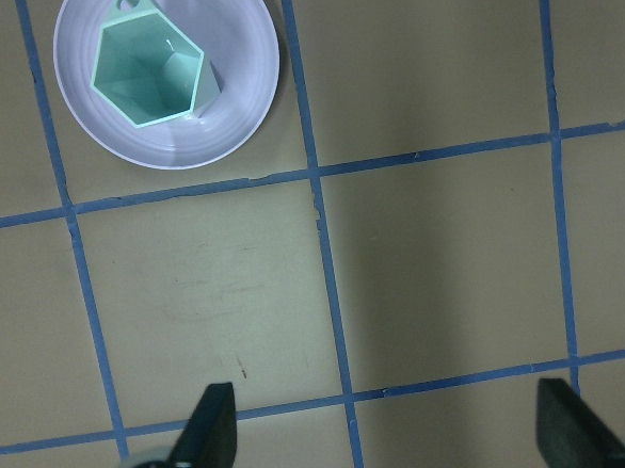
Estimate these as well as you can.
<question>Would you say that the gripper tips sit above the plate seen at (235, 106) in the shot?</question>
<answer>no</answer>
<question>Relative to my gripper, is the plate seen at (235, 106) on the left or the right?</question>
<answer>left</answer>
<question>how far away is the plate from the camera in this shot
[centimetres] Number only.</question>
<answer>47.1</answer>
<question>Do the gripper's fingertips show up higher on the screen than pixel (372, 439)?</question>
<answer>yes</answer>
